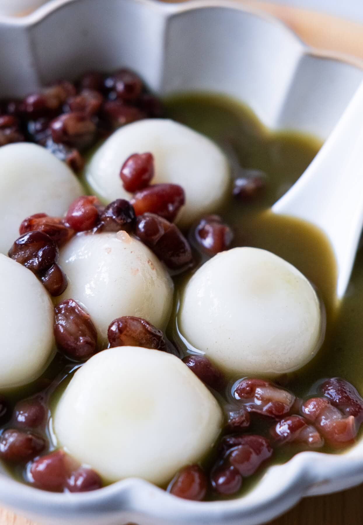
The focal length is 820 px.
What distance is the red bean near (263,397) from the camera at?
It's 15.5 centimeters away.
Quick one: pixel (112,221) or the round mochi dumpling near (136,416), which is farther out from the camera?
It would be pixel (112,221).
Tell me how far into the scene pixel (71,343) sits, measured from the camera.
About 15.6 centimeters from the camera.
What's the as-the-crow-flies distance from pixel (116,370) to the red bean near (263,397)?
~3.0 centimeters
Is pixel (232,270) less than 10 centimeters from the camera? True or false?
False.
Calculate the distance from pixel (112,221) to the round mochi dumpling near (136,416).
It comes to 4.5 centimeters.
What is the distance between pixel (71,343) and pixel (232,270), measured point to point?
I get 3.5 centimeters.
